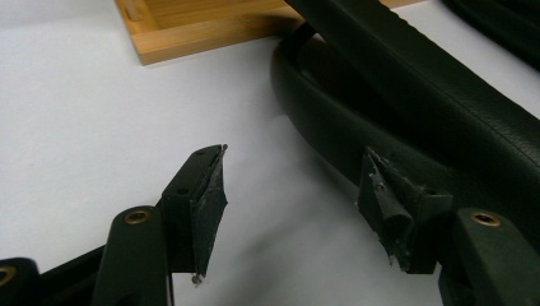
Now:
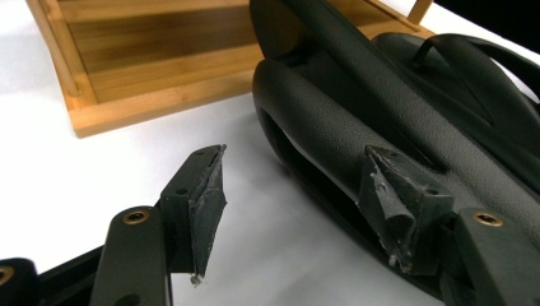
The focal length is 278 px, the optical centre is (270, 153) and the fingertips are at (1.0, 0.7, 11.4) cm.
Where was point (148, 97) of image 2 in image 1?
[210, 25]
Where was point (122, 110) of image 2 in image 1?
[186, 36]
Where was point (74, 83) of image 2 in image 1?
[134, 7]
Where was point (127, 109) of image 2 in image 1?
[191, 35]
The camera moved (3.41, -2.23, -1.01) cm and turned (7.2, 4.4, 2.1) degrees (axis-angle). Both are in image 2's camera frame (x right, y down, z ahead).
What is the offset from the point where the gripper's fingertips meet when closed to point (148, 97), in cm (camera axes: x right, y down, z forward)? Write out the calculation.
Same point in image 1: (210, 25)
Lens distortion: small
Without the rotation = (210, 25) rotated by (-7.2, -4.4, -2.1) degrees = (187, 66)
Shift in x = 187 − 148 = 39 px
Pixels from centre = 187 − 270 = -83 px
Depth = (focal length × move right − pixels from centre × move ahead) ÷ shift = (278 × 3.41 − (-83) × (-1.01)) ÷ 39 = (947.98 − 83.83) ÷ 39 = 864.15 ÷ 39 = 22.2 cm
Right of the camera = (x − centre x) × depth ÷ focal length = (148 − 270) × 22.2 ÷ 278 = -9.7 cm
Down from the camera = (y − centre y) × depth ÷ focal length = (97 − 153) × 22.2 ÷ 278 = -4.5 cm
Offset = (right, down, depth) − fingertips = (-9.7, -4.5, 22.2) − (1.0, 0.7, 11.4) = (-10.7, -5.2, 10.8) cm
Would the fingertips close on that exact spot? no
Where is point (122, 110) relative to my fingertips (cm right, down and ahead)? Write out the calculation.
Same point in image 1: (186, 36)
Lens distortion: small
Without the rotation = (186, 36) rotated by (-7.2, -4.4, -2.1) degrees = (163, 76)
Shift in x = 163 − 122 = 41 px
Pixels from centre = 163 − 270 = -107 px
Depth = (focal length × move right − pixels from centre × move ahead) ÷ shift = (278 × 3.41 − (-107) × (-1.01)) ÷ 41 = (947.98 − 108.07) ÷ 41 = 839.91 ÷ 41 = 20.5 cm
Right of the camera = (x − centre x) × depth ÷ focal length = (122 − 270) × 20.5 ÷ 278 = -10.9 cm
Down from the camera = (y − centre y) × depth ÷ focal length = (110 − 153) × 20.5 ÷ 278 = -3.2 cm
Offset = (right, down, depth) − fingertips = (-10.9, -3.2, 20.5) − (1.0, 0.7, 11.4) = (-11.9, -3.9, 9.1) cm
Would the fingertips close on that exact spot? no
